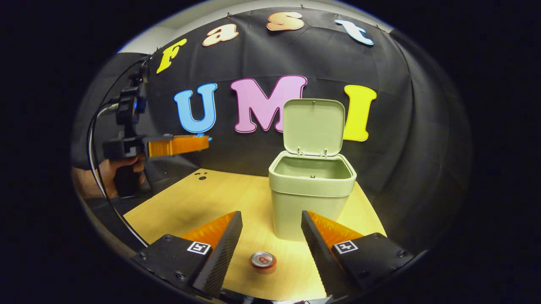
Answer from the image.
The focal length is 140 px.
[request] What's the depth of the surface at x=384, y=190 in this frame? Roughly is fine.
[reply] ~59 cm
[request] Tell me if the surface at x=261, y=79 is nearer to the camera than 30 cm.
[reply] no
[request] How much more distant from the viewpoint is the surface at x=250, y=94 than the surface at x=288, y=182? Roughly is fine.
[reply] ~28 cm
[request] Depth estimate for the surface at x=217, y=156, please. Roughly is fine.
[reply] ~80 cm
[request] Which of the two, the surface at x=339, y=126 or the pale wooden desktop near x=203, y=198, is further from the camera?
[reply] the pale wooden desktop near x=203, y=198
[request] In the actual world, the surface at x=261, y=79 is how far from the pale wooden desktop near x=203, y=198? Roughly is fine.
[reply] ~71 cm
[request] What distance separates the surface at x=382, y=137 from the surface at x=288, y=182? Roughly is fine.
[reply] ~59 cm
